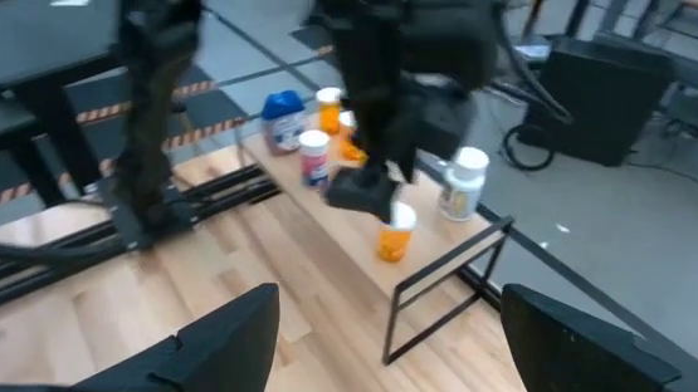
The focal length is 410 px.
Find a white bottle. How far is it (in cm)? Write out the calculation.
Pixel: (464, 176)
Edges: (452, 220), (473, 148)
Apparent size = sqrt((473 - 452)^2 + (220 - 148)^2) = 75 px
True size: about 10.1 cm
Distance = focal length * true size / apparent size = 410 * 10.1 / 75 = 55.2 cm
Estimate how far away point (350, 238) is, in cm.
54.1
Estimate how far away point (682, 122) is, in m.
2.56
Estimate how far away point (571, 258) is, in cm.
183.7
